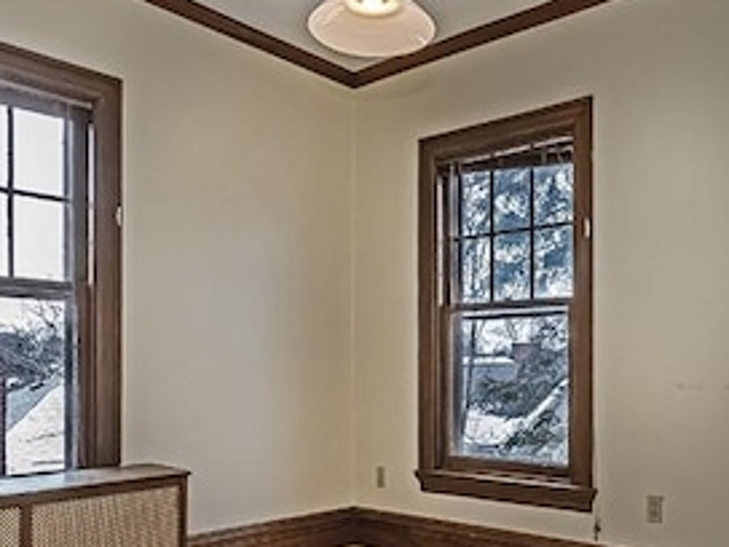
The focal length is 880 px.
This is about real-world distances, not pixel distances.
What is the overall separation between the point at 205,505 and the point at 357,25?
2.51 meters

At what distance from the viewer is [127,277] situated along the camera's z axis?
4143 millimetres

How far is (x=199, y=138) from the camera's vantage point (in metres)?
4.51

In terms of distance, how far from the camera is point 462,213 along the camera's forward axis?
15.6 ft

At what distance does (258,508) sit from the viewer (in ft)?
14.9

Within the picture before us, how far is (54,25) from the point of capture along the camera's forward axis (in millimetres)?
4007

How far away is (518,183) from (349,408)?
64.3 inches

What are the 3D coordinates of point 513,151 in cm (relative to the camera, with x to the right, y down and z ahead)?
(78, -61, 453)

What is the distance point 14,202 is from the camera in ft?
12.8

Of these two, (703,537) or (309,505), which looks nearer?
(703,537)

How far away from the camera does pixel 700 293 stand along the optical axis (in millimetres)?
3663

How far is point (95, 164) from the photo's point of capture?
4093mm

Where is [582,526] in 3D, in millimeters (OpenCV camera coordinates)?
(1028, 1190, 3943)

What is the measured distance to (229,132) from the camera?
4640mm

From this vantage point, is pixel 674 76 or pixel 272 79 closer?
pixel 674 76

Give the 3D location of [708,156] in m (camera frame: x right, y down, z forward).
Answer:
(1.48, -0.49, 3.70)

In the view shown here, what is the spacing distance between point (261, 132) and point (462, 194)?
1111 millimetres

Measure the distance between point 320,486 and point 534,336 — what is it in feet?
4.97

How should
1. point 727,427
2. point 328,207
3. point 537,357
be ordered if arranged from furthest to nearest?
point 328,207, point 537,357, point 727,427

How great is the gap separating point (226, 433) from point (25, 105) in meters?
1.75

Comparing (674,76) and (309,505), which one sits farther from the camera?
(309,505)

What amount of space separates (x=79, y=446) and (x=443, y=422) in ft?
5.98

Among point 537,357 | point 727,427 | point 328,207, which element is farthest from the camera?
point 328,207
